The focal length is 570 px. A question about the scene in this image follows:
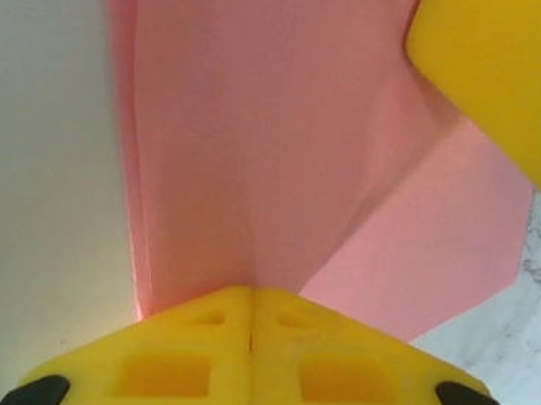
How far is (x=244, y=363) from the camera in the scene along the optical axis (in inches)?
2.74

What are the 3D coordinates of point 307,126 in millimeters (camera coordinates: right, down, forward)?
(6, -12, 87)

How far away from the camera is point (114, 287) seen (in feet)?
0.257

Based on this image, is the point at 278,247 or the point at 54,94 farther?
the point at 278,247

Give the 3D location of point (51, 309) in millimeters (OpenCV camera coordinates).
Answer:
(-28, 14, 74)

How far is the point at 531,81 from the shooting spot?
7.4cm

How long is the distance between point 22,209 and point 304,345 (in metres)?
0.038

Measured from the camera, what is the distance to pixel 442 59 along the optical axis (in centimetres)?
8.6

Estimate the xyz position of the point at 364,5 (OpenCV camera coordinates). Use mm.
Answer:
(14, -30, 85)

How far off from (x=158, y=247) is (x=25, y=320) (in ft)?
0.063

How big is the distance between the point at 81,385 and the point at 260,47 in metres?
0.047

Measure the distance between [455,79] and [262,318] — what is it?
1.74 inches

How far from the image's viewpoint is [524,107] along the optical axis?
0.244ft

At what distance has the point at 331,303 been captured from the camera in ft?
0.354

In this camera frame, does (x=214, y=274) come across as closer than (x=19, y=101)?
No

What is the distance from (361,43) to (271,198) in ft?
0.091

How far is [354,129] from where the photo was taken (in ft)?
0.308

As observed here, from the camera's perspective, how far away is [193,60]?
0.234ft

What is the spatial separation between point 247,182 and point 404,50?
3.5 centimetres

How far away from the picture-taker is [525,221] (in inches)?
5.58

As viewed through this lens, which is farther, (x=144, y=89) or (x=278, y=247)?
(x=278, y=247)
